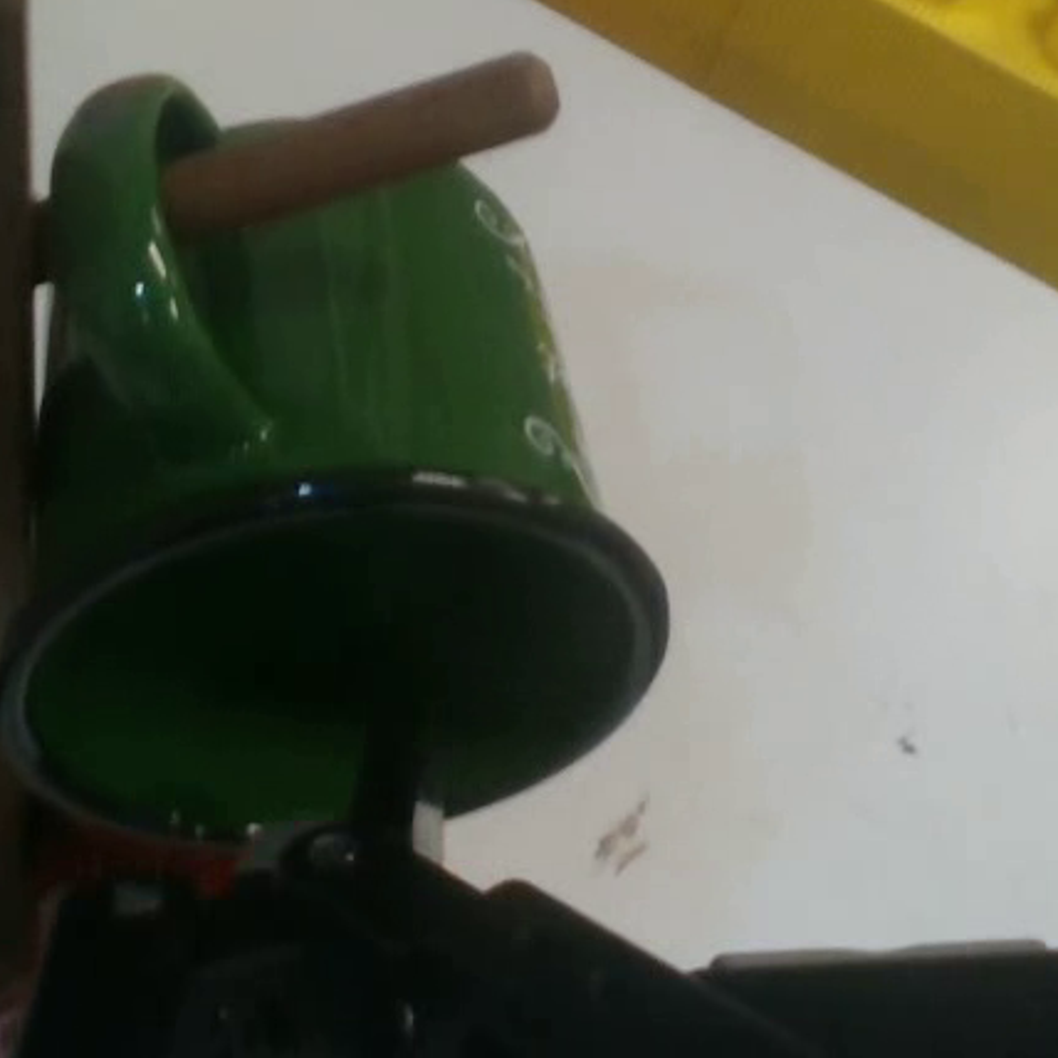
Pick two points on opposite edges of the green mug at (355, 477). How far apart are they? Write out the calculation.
True size ≈ 7.1 cm
Endpoints: (39, 442), (594, 504)
Apparent size = sqrt((594 - 39)^2 + (504 - 442)^2) = 558 px
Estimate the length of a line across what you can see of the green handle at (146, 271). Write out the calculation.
True size ≈ 4.4 cm
Endpoints: (114, 84), (178, 457)
Apparent size = sqrt((178 - 114)^2 + (457 - 84)^2) = 378 px
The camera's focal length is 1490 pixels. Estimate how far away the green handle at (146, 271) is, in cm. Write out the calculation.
Distance from the camera = focal length * true size / apparent size = 1490 * 4.4 / 378 = 17.3 cm
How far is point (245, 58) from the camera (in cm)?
57.7
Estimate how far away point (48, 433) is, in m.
0.193
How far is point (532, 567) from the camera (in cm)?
21.5
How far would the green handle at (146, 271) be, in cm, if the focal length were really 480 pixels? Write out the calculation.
Distance from the camera = focal length * true size / apparent size = 480 * 4.4 / 378 = 5.6 cm
